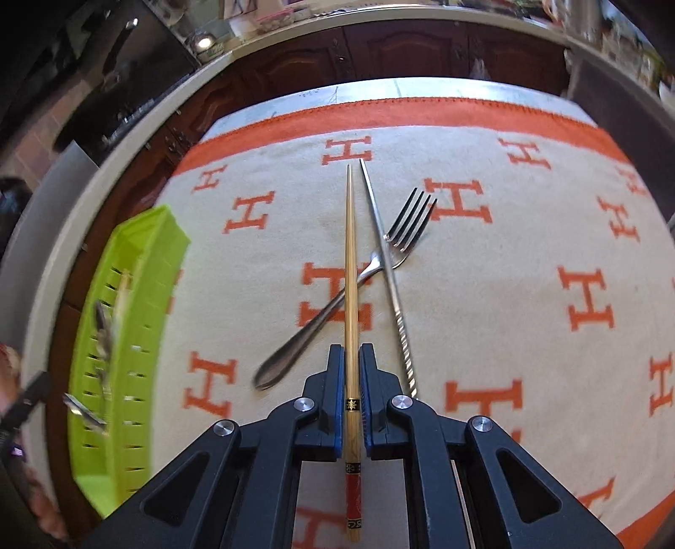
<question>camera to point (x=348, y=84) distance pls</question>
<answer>About 31.4 cm</answer>
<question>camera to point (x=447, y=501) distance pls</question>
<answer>About 4.0 cm</answer>
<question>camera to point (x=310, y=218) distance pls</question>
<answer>About 19.3 cm</answer>
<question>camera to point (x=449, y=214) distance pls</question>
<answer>About 16.8 cm</answer>
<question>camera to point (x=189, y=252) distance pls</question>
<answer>About 21.4 cm</answer>
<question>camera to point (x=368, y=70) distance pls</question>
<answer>About 58.2 cm</answer>
